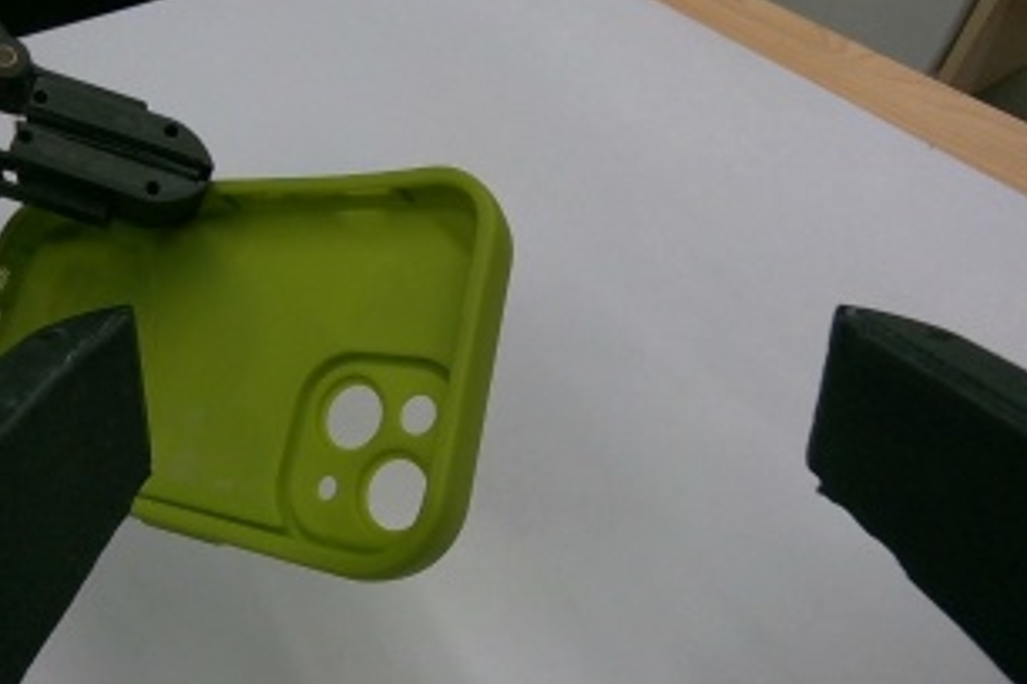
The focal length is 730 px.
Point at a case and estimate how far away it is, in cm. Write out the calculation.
Position in the image: (290, 373)
Edges: (189, 536), (250, 182)
Span in pixels = √((250 − 189)² + (536 − 182)²) = 359 px
True span ≈ 7.5 cm
Depth = focal length × true span ÷ span in pixels = 730 × 7.5 ÷ 359 = 15.3 cm
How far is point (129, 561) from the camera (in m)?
0.245
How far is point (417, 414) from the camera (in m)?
0.137
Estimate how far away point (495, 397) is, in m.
0.285
